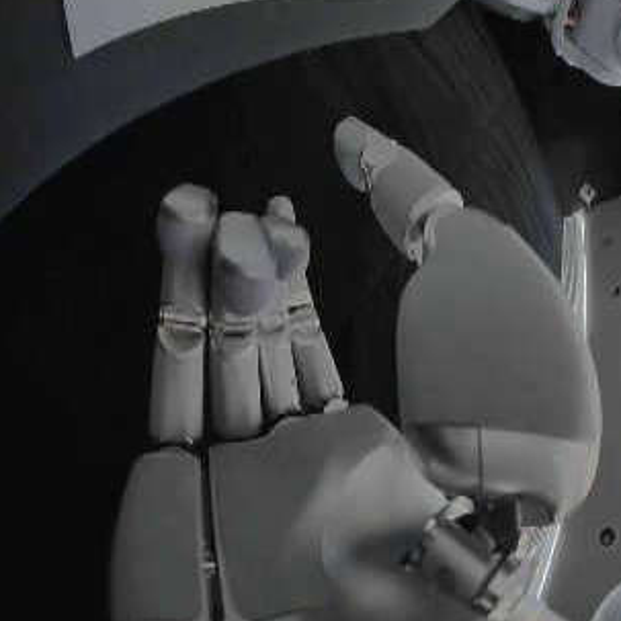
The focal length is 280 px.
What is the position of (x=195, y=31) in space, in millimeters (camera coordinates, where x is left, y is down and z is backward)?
(115, -198, -192)

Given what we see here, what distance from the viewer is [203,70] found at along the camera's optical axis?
0.25 m

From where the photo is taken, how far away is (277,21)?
0.25 metres

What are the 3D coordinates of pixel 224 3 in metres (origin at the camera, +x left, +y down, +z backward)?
(0.085, -0.209, -0.176)

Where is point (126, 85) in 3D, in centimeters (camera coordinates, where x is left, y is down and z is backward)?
(17.5, -15.2, -18.8)

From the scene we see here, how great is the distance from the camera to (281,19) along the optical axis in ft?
0.82

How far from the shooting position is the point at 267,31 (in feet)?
0.85

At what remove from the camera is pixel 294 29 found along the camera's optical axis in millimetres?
286

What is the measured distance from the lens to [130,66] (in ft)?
0.57

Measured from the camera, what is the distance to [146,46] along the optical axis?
168mm

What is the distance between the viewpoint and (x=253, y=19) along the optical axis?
0.735 ft

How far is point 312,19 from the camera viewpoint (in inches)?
11.28
